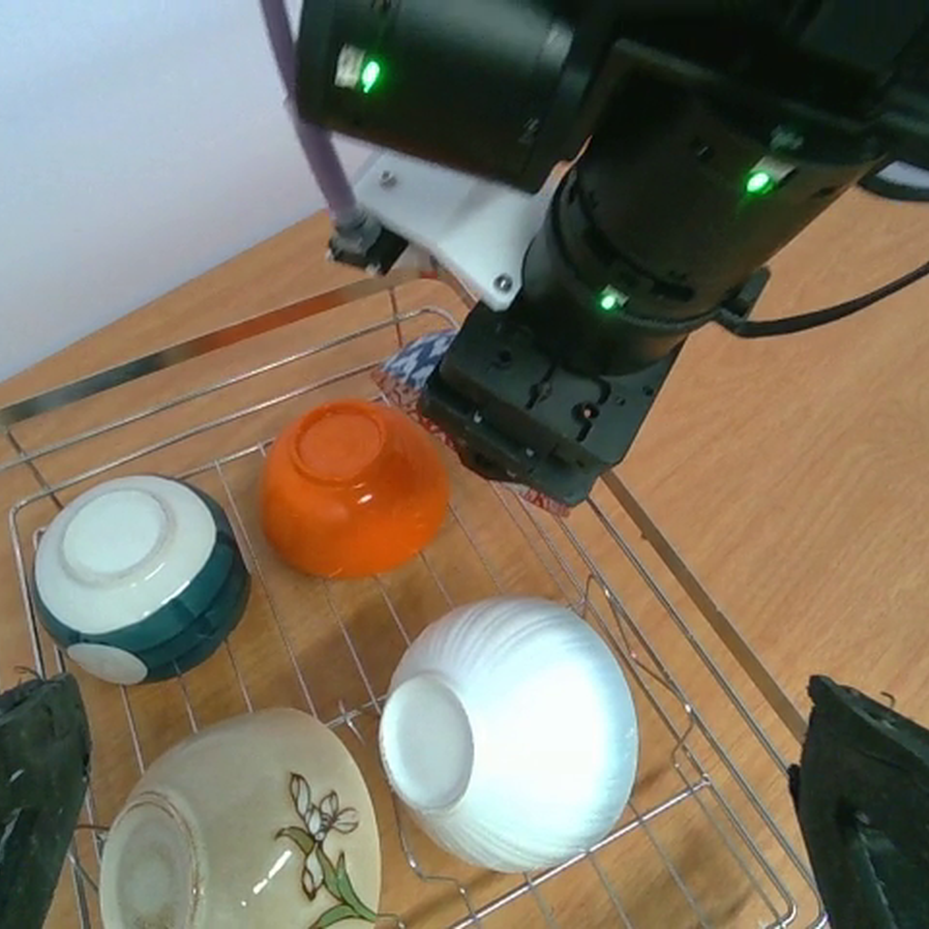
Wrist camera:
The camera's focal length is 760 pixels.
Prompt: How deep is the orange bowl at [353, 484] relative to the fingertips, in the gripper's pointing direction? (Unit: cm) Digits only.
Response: 29.6

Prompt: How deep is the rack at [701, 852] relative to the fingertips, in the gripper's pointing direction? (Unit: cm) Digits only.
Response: 17.9

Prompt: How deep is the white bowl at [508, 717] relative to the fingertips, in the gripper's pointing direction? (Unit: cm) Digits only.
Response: 14.9

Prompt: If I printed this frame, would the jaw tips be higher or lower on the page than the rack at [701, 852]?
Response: higher

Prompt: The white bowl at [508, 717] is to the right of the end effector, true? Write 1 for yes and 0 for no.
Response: 1

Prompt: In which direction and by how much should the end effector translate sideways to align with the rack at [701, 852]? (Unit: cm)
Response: right: 13.0

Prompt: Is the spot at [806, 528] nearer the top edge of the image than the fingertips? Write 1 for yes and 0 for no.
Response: 1

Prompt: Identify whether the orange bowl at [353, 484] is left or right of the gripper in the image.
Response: left

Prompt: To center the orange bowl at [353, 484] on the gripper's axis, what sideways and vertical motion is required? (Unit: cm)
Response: left: 4.8 and down: 12.2

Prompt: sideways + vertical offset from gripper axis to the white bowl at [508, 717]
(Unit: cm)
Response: right: 2.7 and down: 14.5

